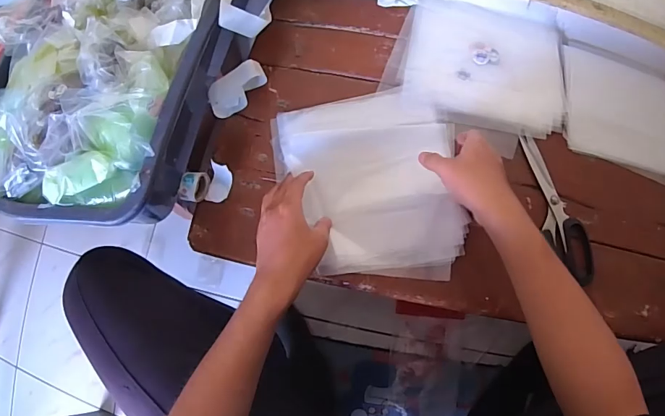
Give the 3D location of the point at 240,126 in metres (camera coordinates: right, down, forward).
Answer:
(-0.123, -0.110, 0.581)

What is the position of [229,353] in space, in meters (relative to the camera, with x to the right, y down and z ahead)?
(-0.097, 0.134, 0.390)

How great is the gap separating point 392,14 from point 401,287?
0.40 m

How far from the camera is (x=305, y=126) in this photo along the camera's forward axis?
1.845 ft

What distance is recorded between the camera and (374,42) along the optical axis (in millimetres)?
601

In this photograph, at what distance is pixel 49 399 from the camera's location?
2.563 ft

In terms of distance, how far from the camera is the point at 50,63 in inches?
18.07

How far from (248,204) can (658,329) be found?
1.889ft

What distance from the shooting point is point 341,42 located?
0.61 meters

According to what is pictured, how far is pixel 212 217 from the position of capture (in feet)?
1.79

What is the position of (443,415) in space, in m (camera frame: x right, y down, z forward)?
(0.192, 0.360, 0.698)

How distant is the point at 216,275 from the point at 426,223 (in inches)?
18.20

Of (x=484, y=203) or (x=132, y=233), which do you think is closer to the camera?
(x=484, y=203)

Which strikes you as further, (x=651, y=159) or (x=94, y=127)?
(x=651, y=159)

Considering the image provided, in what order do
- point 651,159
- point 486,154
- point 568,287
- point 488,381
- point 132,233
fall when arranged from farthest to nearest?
point 132,233, point 488,381, point 651,159, point 486,154, point 568,287

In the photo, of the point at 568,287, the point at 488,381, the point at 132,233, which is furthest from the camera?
the point at 132,233

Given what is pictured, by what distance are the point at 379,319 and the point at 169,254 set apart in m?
0.44

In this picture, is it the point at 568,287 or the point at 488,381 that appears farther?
the point at 488,381

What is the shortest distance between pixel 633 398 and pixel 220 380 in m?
0.37

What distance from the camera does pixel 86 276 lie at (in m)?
0.44

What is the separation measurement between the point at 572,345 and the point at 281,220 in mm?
307

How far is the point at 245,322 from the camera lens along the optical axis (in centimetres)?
40.9

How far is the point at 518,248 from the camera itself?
0.38 meters
